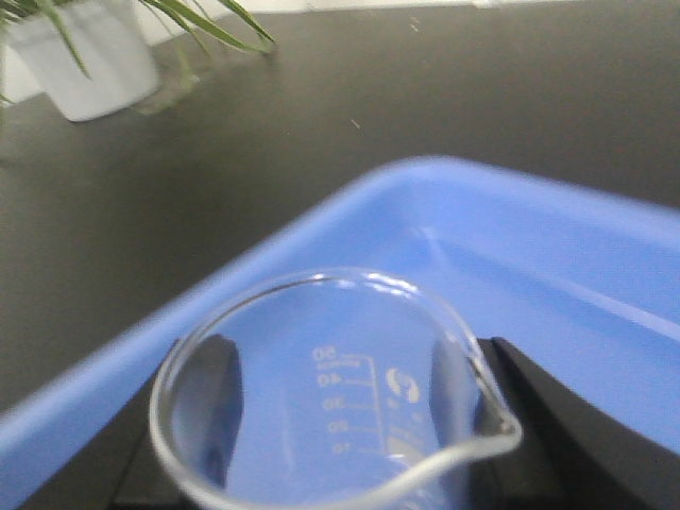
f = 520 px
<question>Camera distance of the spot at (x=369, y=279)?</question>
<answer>Roughly 119 mm.</answer>
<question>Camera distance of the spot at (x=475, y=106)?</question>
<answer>Roughly 429 mm.</answer>
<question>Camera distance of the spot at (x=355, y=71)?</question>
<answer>Roughly 595 mm.</answer>
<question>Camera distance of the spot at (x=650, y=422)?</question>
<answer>Roughly 174 mm.</answer>
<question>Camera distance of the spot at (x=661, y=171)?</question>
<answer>Roughly 289 mm.</answer>
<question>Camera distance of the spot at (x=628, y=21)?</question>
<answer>Roughly 496 mm.</answer>
